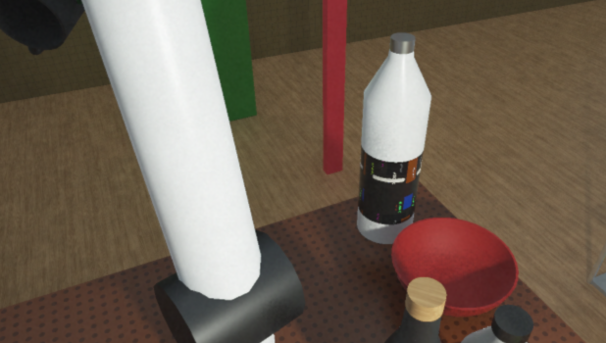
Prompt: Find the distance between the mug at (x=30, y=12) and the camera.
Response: 56.6 cm.

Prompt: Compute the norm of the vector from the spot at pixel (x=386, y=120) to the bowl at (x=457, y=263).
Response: 24.4 cm.

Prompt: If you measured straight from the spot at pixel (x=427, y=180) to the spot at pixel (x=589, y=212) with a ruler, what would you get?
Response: 64.4 cm.

